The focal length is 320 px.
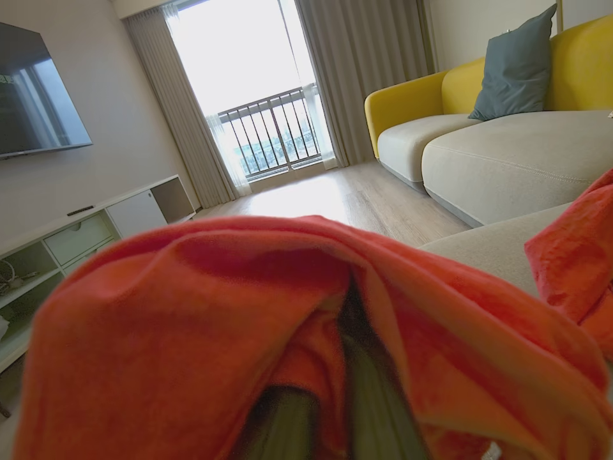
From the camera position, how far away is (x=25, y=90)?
1689 mm

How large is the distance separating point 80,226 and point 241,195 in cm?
204.1

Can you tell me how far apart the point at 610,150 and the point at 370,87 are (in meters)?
2.913

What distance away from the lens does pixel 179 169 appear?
3264 millimetres

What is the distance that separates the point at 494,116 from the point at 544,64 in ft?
0.927

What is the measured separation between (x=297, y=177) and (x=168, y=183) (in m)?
1.513

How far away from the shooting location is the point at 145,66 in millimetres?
3105

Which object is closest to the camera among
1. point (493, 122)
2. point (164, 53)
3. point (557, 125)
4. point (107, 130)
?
point (557, 125)

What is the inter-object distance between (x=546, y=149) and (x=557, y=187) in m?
0.178

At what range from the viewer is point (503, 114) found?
139.3 centimetres

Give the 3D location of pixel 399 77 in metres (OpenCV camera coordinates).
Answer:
(0.956, -1.569, 3.182)

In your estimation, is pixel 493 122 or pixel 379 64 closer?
pixel 493 122

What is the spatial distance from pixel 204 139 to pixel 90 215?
1922 mm

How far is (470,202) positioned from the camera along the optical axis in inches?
41.88

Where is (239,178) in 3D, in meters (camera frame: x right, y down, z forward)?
(-0.734, -0.562, 3.543)

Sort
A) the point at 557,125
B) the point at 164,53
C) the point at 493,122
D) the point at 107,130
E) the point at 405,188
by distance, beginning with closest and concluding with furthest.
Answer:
1. the point at 557,125
2. the point at 493,122
3. the point at 405,188
4. the point at 107,130
5. the point at 164,53

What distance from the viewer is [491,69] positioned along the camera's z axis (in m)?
1.466

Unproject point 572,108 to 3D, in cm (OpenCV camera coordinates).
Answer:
(105.4, -48.1, 115.3)

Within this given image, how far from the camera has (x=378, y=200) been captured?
76.35 inches

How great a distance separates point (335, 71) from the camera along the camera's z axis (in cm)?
317.3

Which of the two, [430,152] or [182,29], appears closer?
[430,152]

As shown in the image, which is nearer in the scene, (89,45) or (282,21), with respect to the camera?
(89,45)

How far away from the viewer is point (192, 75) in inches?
125.62
